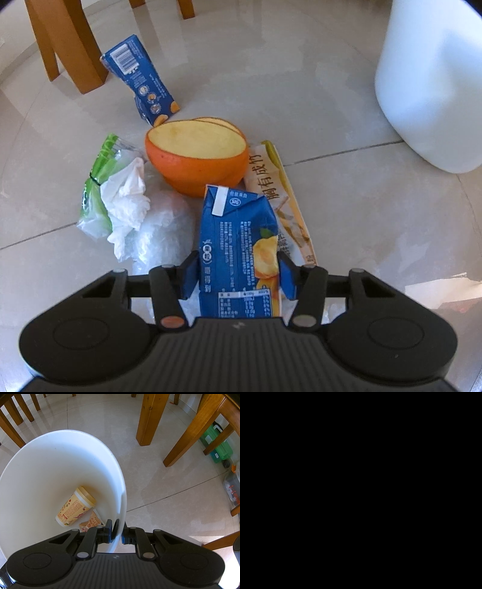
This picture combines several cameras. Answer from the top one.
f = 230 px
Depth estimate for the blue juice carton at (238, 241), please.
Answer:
0.140 m
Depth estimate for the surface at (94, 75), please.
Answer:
0.289 m
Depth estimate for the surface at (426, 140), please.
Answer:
0.185 m
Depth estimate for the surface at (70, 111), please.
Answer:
0.291 m
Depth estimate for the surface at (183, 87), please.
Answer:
0.273 m
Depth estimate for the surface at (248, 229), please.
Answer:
0.143 m
